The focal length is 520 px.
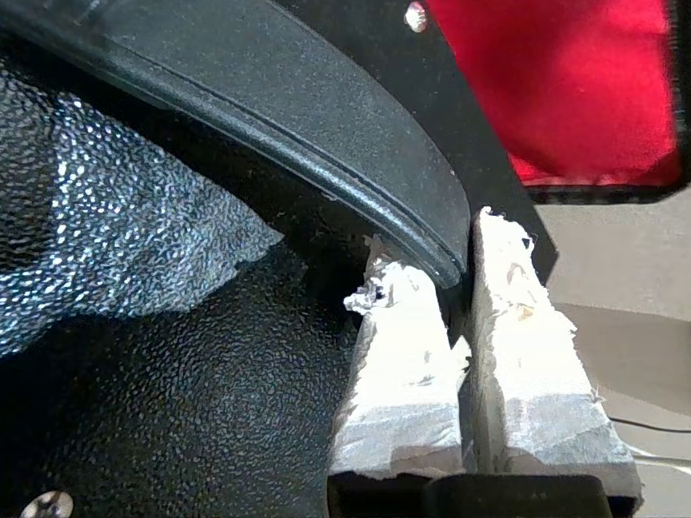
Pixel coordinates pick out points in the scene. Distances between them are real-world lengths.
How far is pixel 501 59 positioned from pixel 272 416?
16.1 cm

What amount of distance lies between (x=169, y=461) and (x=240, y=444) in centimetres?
1.7

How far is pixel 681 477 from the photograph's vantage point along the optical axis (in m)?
0.505

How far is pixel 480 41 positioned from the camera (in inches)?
7.86

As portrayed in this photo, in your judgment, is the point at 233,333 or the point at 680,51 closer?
the point at 233,333

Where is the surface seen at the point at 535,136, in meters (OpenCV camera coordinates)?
(0.087, -0.056, 0.226)

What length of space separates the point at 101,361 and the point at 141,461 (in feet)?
0.077

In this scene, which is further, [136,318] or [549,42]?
[549,42]

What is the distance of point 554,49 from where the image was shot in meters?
0.186

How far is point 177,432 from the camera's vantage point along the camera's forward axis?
0.116 metres

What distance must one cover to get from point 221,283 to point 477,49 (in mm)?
147

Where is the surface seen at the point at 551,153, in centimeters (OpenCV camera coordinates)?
(9.6, -4.9, 22.9)

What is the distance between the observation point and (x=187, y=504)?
122 mm

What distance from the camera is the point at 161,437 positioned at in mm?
114

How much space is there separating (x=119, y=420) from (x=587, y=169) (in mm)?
211

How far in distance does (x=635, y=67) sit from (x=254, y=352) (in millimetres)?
167

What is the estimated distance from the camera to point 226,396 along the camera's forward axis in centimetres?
12.2

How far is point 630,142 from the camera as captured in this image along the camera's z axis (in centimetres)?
20.5

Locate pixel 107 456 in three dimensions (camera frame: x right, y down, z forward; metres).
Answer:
(-0.047, 0.040, 0.108)

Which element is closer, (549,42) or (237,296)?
(237,296)

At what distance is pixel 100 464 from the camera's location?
108 mm
